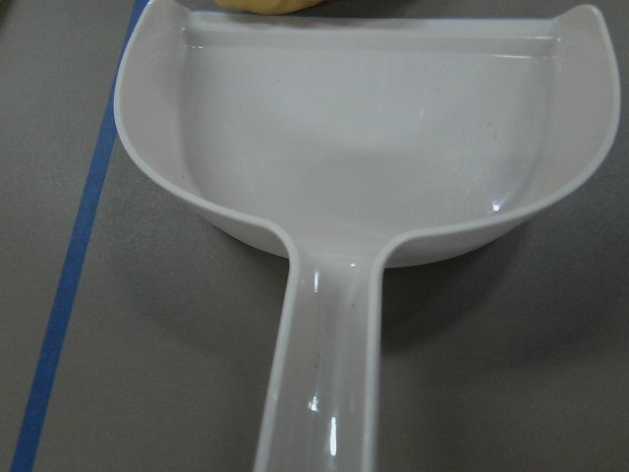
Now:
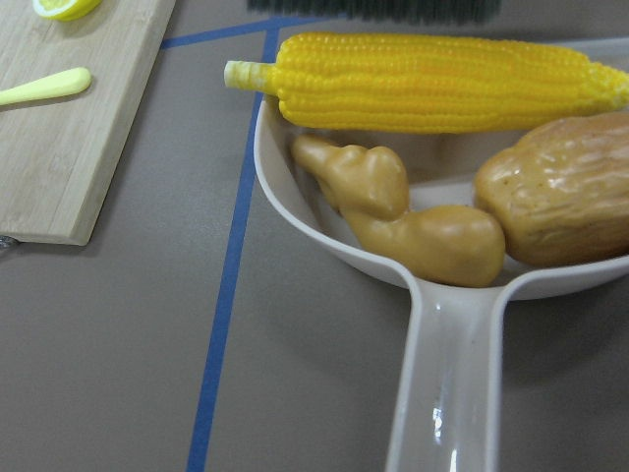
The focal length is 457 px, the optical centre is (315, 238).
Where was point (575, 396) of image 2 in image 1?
[447, 359]
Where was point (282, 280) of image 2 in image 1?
[144, 244]
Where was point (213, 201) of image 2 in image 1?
[66, 154]
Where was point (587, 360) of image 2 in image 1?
[459, 322]
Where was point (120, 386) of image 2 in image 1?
out of view
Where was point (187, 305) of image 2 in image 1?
[26, 273]
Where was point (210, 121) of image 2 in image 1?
[68, 64]
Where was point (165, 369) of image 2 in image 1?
out of view
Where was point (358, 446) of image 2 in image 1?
[222, 425]
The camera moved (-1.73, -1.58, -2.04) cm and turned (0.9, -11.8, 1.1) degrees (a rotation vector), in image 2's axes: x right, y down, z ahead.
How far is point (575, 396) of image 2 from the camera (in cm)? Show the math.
Same point in image 1: (447, 359)
Lens distortion: small
Without the rotation = (447, 359) rotated by (-0.9, 11.8, -1.1) degrees = (561, 374)
Shift in y = 374 - 396 = -22 px
Pixels from centre = 374 - 238 = 136 px
Depth = (focal length * move down - pixels from centre * move ahead) / shift = (457 * (-1.58) - 136 * (-2.04)) / (-22) = (-722.06 - (-277.44)) / (-22) = -444.62 / (-22) = 20.2 cm
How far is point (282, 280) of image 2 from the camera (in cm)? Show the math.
Same point in image 1: (144, 244)
Lens distortion: small
Without the rotation = (144, 244) rotated by (-0.9, 11.8, -1.1) degrees = (245, 253)
Shift in x = 245 - 282 = -37 px
Pixels from centre = 245 - 315 = -70 px
Depth = (focal length * move right - pixels from centre * move ahead) / shift = (457 * (-1.73) - (-70) * (-2.04)) / (-37) = (-790.61 - 142.8) / (-37) = -933.41 / (-37) = 25.2 cm
